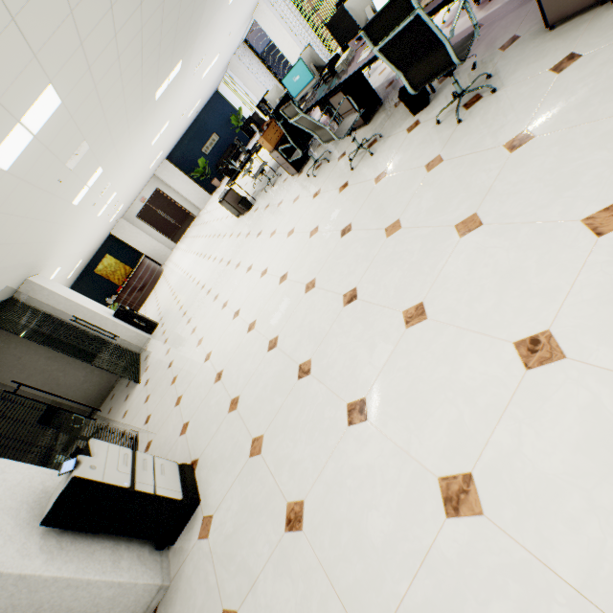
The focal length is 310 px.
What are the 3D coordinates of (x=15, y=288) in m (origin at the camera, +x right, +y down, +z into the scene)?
(-6.43, -0.39, 6.78)

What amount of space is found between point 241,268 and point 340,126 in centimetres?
284

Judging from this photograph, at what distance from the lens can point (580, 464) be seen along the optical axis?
3.70ft

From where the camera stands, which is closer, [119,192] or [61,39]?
[61,39]

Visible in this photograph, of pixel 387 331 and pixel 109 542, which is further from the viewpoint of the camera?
pixel 109 542

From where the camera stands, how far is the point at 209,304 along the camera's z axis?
6.02 metres

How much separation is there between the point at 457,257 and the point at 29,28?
3.62m

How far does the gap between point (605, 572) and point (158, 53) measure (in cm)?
750

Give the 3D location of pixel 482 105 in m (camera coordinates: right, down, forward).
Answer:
(1.60, -1.83, 2.80)

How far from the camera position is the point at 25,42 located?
240 cm

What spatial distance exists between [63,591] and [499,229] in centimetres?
377

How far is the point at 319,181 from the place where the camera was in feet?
16.6

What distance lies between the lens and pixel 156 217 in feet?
57.8

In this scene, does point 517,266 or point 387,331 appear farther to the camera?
point 387,331

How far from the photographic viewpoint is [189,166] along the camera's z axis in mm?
17781

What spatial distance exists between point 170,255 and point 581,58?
1816 cm

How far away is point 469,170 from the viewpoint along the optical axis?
245 centimetres

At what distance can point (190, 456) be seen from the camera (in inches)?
131

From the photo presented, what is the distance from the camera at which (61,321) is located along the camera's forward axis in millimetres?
7516

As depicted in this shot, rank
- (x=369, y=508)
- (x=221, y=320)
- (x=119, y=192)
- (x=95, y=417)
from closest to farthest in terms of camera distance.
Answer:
(x=369, y=508), (x=221, y=320), (x=95, y=417), (x=119, y=192)

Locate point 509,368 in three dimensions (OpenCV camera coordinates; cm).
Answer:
(97, 30, 147)

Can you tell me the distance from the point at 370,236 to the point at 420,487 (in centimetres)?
219

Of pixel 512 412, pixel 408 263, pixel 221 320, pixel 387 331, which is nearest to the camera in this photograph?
pixel 512 412
